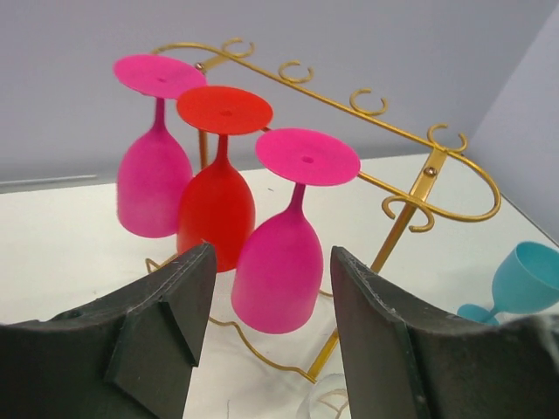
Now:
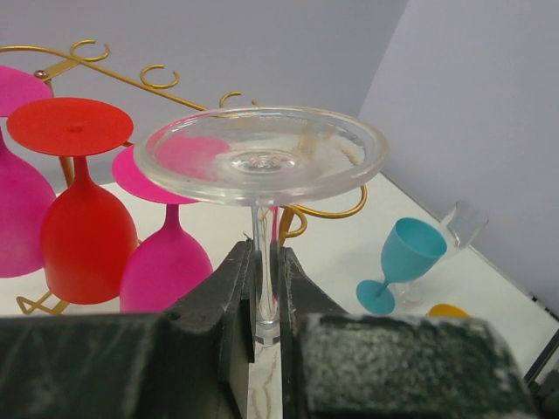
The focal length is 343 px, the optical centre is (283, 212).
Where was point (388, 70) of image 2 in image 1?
[523, 78]
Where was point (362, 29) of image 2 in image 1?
[498, 32]
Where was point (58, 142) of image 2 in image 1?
[213, 122]
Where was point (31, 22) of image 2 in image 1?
[187, 26]
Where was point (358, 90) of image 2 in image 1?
[483, 99]
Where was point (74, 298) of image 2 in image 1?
hidden
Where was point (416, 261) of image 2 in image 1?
[538, 292]
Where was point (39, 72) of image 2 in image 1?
[199, 65]
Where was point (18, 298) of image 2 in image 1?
[147, 260]
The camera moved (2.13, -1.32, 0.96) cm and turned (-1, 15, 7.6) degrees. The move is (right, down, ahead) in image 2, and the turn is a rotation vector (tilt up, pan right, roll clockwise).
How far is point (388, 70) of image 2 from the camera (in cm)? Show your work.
Same point in image 1: (523, 78)
Lens distortion: small
Corrected for the turn = (523, 78) rotated by (1, -15, -7.6) degrees = (392, 67)
Disparity in x = 392 - 388 = 4 px, too small to triangulate
Estimated depth ≈ 93.2 cm
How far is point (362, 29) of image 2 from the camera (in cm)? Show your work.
Same point in image 1: (498, 32)
Lens distortion: small
Corrected for the turn = (498, 32) rotated by (1, -15, -7.6) degrees = (368, 25)
Disparity in x = 368 - 362 = 6 px, too small to triangulate
Estimated depth ≈ 81.8 cm
